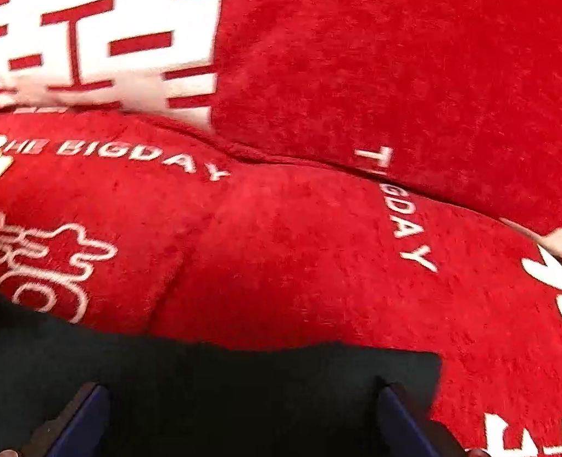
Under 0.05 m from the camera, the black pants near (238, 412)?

no

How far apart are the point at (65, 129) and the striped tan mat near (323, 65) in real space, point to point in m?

There isn't a striped tan mat in this view.

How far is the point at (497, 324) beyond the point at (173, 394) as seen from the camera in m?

Close to 0.128 m.

